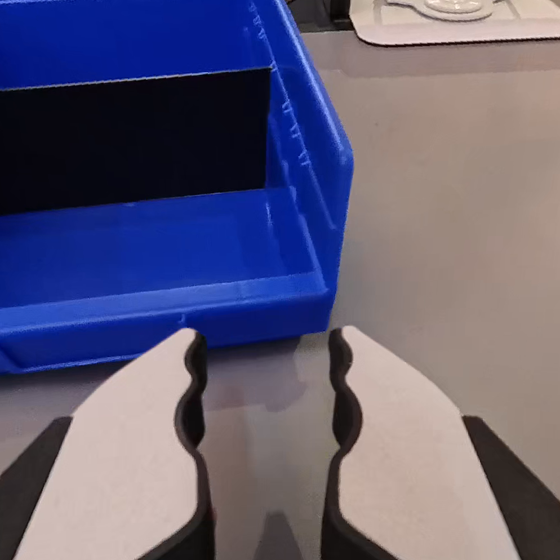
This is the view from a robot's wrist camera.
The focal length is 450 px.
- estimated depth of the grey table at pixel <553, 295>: 25.9 cm
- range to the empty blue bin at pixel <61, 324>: 18.0 cm
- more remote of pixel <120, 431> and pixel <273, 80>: pixel <273, 80>
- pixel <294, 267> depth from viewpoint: 24.6 cm
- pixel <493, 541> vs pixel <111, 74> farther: pixel <111, 74>
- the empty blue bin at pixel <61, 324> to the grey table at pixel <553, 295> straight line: 25.3 cm
